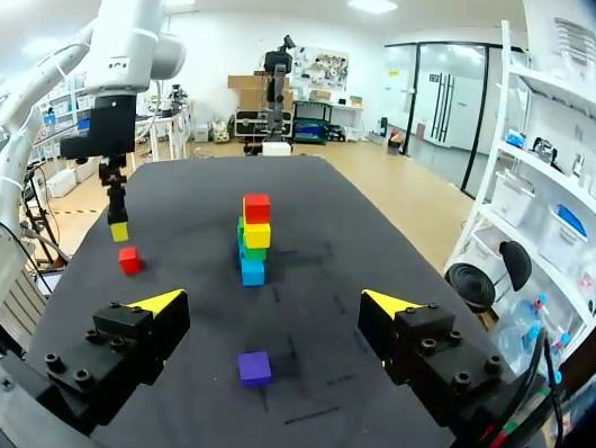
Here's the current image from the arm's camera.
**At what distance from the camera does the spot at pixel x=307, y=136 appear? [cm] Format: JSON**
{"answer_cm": 393.0}

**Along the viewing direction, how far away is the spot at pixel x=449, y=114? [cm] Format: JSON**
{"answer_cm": 299.7}

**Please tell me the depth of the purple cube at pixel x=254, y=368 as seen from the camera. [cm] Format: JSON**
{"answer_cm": 20.1}

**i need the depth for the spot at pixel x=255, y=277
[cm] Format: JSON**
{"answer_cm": 32.7}

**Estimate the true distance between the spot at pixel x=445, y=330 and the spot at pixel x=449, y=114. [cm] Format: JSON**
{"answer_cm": 420.7}

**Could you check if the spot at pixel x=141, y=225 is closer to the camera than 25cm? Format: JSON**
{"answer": false}

